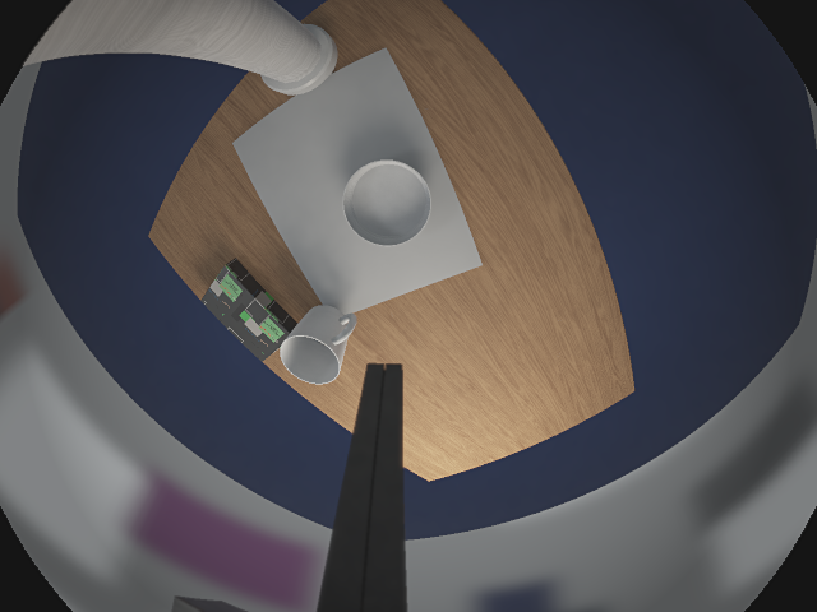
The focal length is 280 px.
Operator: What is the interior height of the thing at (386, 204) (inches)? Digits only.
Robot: 0.9
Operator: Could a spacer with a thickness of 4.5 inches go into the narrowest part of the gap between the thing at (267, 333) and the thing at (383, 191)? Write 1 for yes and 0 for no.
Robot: 1
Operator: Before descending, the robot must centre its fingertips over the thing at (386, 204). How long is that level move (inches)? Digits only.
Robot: 1.4
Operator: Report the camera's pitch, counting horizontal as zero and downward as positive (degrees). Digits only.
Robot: 59
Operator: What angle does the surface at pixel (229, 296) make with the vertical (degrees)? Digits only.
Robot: 90
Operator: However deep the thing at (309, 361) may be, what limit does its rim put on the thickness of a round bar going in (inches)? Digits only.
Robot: 3.1
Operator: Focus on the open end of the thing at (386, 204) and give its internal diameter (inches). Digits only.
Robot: 3.6
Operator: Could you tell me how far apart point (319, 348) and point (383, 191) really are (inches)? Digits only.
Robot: 9.6
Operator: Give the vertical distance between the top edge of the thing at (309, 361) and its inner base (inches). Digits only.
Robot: 2.9
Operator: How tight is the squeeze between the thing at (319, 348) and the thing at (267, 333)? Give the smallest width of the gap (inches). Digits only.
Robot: 0.4
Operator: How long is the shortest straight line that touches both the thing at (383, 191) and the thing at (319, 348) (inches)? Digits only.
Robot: 3.8
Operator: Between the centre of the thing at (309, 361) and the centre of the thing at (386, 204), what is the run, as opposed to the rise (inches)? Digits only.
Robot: 7.9
